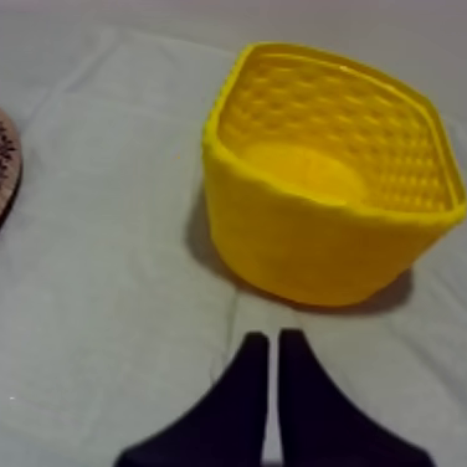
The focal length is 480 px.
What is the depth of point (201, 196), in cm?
39.6
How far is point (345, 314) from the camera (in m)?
0.350
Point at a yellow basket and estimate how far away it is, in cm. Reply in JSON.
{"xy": [368, 174], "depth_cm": 46.4}
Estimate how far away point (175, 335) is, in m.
0.300
